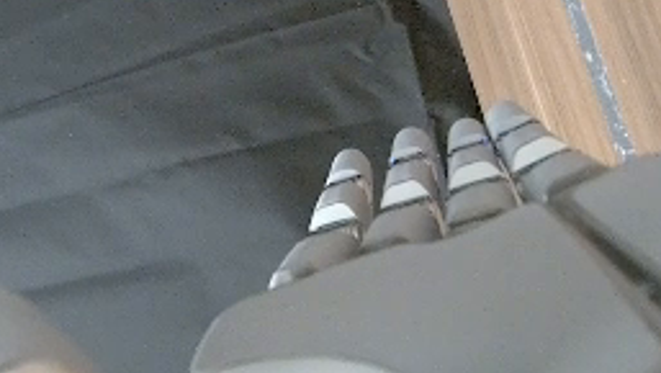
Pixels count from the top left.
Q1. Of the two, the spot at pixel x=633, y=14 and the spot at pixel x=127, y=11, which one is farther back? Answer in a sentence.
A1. The spot at pixel x=127, y=11 is the more distant one.

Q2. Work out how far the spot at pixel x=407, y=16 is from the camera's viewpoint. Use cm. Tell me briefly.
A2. Roughly 57 centimeters from the viewpoint.

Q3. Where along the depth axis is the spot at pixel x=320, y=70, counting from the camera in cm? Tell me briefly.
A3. 57 centimeters from the camera.

